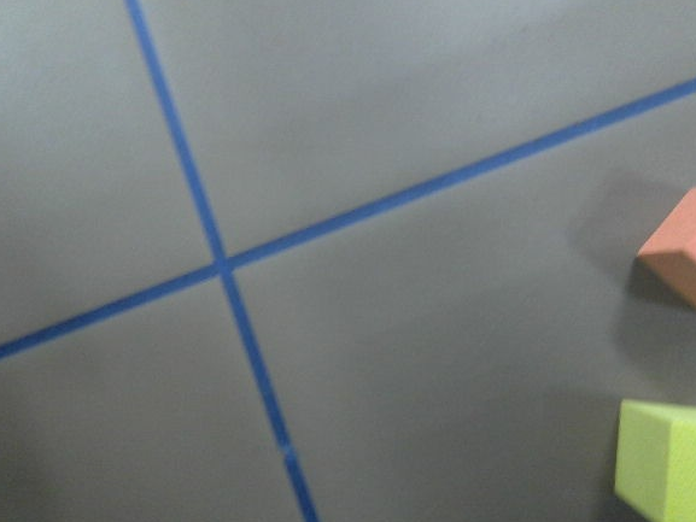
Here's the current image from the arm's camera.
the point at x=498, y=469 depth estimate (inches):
15.0
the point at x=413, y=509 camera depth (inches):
15.0
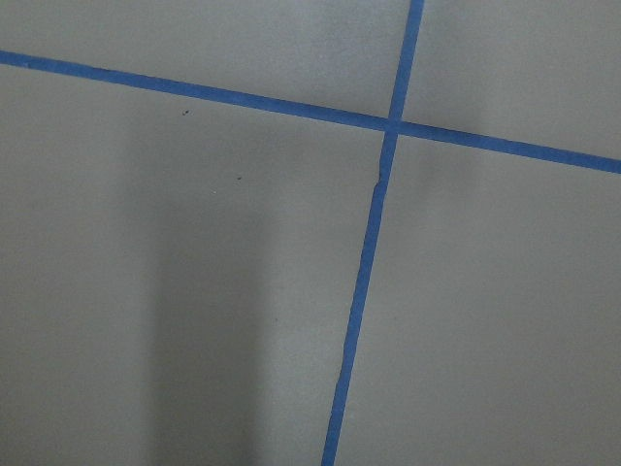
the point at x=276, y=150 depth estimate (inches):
13.6
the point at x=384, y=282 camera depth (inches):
13.8
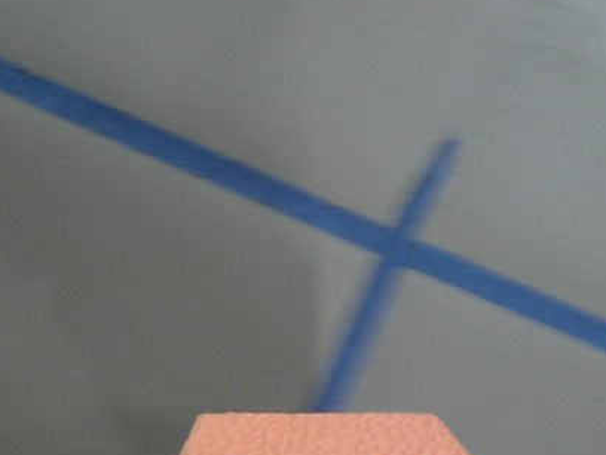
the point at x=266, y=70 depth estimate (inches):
9.0
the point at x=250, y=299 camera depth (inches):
8.9
